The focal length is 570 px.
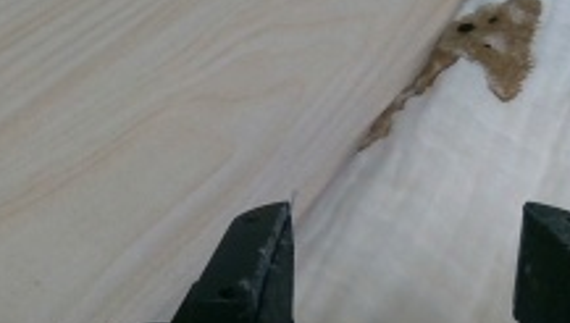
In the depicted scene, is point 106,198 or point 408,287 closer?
point 408,287

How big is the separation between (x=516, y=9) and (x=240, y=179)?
0.374ft

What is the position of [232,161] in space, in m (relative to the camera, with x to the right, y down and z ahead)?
(-0.015, 0.000, 0.170)

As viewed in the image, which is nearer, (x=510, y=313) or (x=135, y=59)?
(x=510, y=313)

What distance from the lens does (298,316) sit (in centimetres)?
14.3

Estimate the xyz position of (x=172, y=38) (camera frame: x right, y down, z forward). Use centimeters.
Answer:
(-3.6, -4.0, 19.8)

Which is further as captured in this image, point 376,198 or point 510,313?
point 376,198

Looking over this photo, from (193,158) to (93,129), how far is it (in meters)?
0.032

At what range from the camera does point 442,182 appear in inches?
6.37

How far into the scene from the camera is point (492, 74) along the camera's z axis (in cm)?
18.1

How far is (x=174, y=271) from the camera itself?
0.153 meters

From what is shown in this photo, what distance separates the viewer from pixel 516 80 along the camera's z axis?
0.589 ft

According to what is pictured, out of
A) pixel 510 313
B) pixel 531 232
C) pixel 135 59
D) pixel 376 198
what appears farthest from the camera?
pixel 135 59

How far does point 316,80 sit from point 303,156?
0.029m

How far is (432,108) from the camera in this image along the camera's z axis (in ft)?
0.577

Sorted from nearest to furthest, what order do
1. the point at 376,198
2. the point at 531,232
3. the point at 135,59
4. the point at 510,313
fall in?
1. the point at 531,232
2. the point at 510,313
3. the point at 376,198
4. the point at 135,59

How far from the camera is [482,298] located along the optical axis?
0.142 metres

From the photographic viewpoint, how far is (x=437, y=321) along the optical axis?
14.0cm

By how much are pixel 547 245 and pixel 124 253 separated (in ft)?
0.362

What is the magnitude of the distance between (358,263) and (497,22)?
0.101 meters

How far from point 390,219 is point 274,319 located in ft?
0.264

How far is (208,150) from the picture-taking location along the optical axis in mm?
173

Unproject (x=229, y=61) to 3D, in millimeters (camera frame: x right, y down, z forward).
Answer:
(-17, -32, 191)
